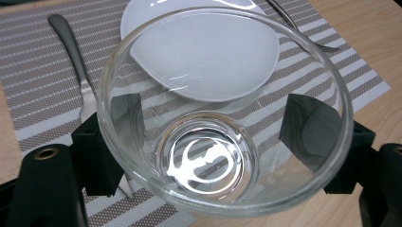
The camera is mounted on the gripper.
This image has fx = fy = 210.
[INFO] lens-to-point (x=9, y=41) distance: 0.229 m
[INFO] the metal utensil located at (x=71, y=52) observed depth: 0.228 m
[INFO] distance from point (x=44, y=87) to point (x=116, y=26): 0.112 m
[INFO] point (x=116, y=26) depth value: 0.261 m
